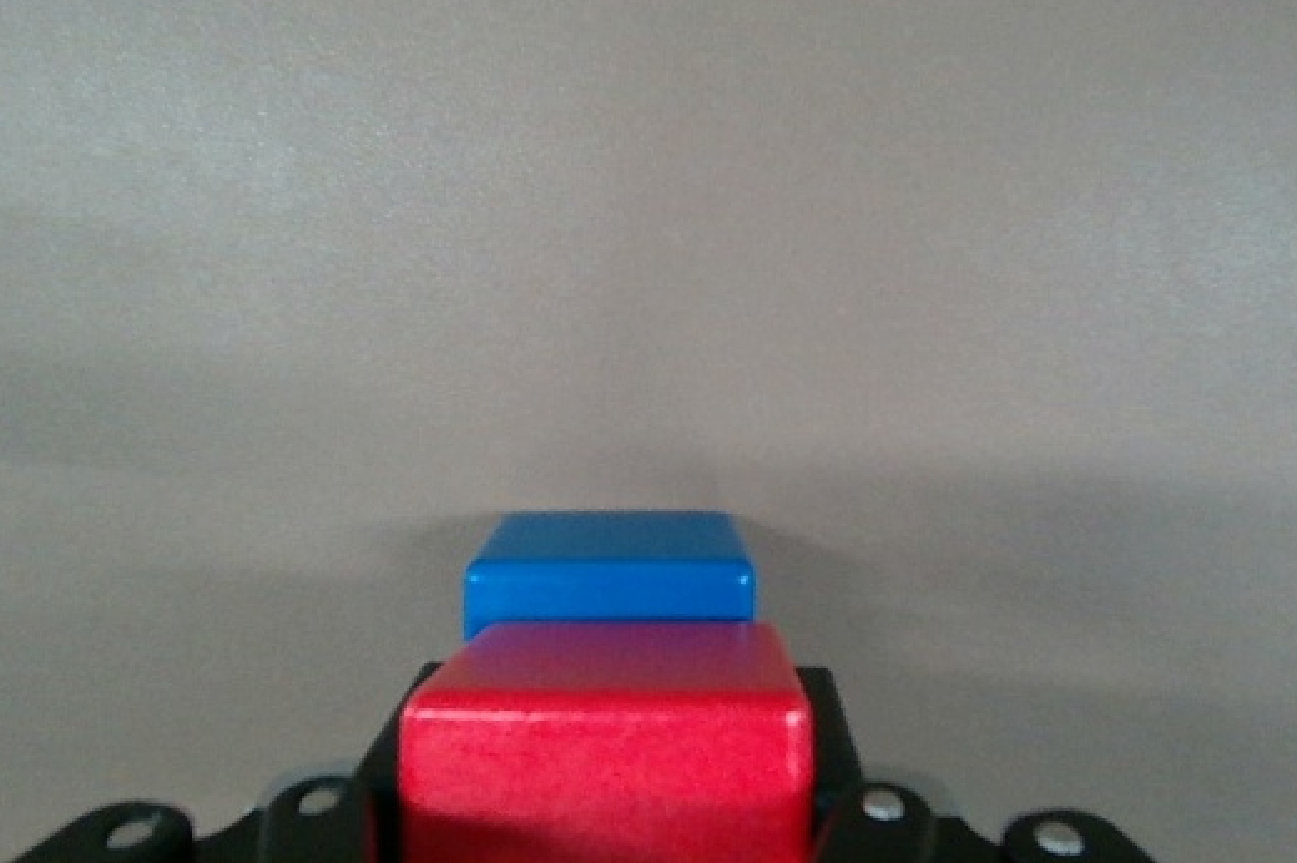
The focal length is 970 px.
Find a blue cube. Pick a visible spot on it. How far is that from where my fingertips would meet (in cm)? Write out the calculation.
Where the fingertips would meet: pixel (633, 722), depth: about 16.4 cm
Blue cube: pixel (609, 572), depth: about 16.6 cm
Forward = object depth - fingertip depth = 16.6 - 16.4 = 0.2 cm
Right of the fingertips: about -0.4 cm
Down from the fingertips: about -2.5 cm
Total distance = sqrt(forward^2 + right^2 + down^2) = sqrt(0.2^2 + (-0.4)^2 + (-2.5)^2) = 2.5 cm
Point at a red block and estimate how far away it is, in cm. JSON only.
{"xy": [604, 776], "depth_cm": 11.9}
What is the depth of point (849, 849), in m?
0.106
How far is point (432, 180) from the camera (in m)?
0.206
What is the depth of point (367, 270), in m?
0.206
